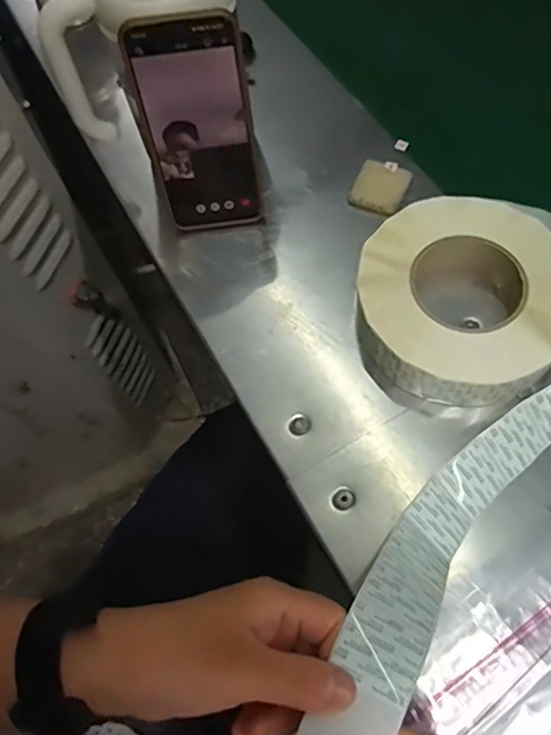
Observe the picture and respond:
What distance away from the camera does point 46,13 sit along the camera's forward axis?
370 millimetres

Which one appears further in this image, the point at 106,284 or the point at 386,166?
the point at 106,284

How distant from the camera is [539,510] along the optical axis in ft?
1.19

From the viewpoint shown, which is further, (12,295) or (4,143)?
(12,295)

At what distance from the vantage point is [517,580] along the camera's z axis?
344 mm

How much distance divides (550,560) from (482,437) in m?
0.09

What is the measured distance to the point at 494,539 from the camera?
0.36 metres

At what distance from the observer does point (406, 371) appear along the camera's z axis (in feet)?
1.26

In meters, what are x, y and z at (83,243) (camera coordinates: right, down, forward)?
(-0.243, -0.159, 0.737)

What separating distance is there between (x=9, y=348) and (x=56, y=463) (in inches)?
14.67

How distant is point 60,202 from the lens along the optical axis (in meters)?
0.67

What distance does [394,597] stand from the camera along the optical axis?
0.28 meters

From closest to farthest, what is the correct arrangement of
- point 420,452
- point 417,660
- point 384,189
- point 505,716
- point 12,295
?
point 417,660
point 505,716
point 420,452
point 384,189
point 12,295

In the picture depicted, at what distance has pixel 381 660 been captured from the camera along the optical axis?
258mm

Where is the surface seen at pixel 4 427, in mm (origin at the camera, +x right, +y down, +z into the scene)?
(-390, 85, 843)

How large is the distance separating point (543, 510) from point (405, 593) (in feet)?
0.44

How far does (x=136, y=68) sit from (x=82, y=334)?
18.56 inches

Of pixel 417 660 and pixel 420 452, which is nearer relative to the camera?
pixel 417 660

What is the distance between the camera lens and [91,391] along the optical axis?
34.10 inches

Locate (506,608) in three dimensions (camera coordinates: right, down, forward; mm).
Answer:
(138, 144, 336)

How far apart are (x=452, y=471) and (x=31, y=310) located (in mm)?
529

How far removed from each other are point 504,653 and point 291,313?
0.26 m

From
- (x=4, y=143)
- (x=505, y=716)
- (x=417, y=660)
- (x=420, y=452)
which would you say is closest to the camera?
(x=417, y=660)
